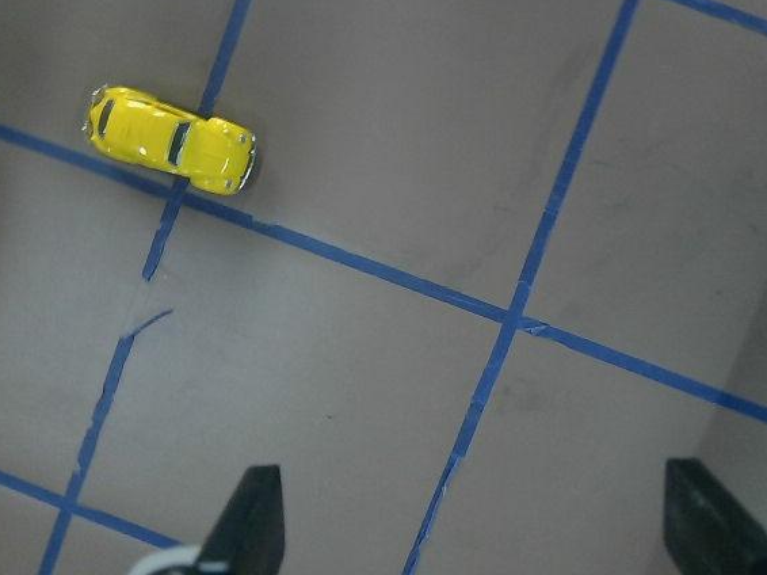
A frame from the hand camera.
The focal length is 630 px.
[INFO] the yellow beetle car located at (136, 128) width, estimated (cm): 4
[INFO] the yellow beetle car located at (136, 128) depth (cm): 40
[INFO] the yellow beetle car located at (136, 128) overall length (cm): 11
